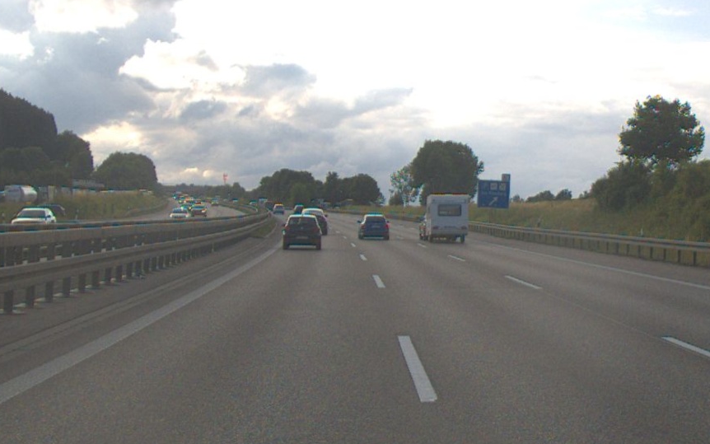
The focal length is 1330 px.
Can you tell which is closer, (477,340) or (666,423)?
(666,423)

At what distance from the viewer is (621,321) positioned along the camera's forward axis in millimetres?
19243

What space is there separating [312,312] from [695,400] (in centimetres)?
1024

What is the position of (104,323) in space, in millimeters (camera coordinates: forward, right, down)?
(18326, -3401, 1314)

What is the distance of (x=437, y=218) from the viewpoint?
7077cm

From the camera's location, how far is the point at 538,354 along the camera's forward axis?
48.4ft

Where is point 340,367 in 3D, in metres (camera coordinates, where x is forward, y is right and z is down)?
(13.32, -0.14, 1.39)

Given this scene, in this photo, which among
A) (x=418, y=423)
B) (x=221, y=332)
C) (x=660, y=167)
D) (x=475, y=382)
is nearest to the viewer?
(x=418, y=423)

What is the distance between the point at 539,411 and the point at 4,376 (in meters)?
5.14

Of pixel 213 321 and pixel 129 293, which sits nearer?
pixel 213 321

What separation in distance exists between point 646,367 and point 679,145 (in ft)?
215

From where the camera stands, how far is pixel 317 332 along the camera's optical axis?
56.9 feet

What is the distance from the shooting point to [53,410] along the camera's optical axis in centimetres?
1050

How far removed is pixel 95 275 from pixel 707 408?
1740 centimetres

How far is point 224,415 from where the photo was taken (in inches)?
395

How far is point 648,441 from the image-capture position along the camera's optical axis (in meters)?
9.01

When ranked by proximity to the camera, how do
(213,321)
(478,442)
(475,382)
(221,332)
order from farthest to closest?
(213,321) > (221,332) > (475,382) > (478,442)

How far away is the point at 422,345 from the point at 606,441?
21.9ft

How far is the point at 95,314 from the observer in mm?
19978

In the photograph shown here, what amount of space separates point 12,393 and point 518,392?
14.0 ft

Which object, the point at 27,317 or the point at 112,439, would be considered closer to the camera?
the point at 112,439

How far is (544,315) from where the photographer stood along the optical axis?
67.4 feet

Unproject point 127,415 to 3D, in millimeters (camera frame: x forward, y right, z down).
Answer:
(10116, -1709, 1388)
